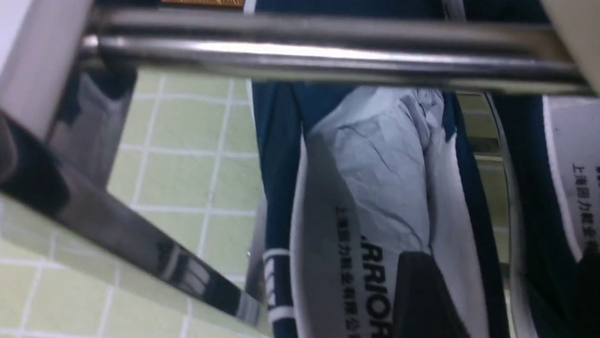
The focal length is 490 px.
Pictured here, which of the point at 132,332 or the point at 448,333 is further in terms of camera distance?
the point at 132,332

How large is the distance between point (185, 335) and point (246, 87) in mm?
169

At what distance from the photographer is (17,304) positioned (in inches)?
11.70

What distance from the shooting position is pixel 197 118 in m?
0.34

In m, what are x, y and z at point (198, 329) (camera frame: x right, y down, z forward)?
(-0.057, 0.090, 0.279)

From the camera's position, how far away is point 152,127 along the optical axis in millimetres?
343

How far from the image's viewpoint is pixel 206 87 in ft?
1.16

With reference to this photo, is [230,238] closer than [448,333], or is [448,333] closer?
[448,333]

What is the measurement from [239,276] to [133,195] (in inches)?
3.54

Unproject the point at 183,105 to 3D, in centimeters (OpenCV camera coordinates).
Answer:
(-8.2, -4.5, 34.9)

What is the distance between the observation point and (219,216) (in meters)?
0.31

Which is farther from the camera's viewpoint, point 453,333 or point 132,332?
point 132,332

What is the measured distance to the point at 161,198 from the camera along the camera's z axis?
31.7cm

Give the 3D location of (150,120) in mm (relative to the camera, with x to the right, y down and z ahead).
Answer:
(-104, -34, 346)

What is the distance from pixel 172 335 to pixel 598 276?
233 mm

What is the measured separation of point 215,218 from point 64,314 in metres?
0.10

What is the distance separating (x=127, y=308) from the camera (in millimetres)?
288

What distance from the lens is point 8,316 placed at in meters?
0.29

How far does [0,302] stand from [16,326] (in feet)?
0.06

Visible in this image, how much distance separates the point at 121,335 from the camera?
11.10 inches
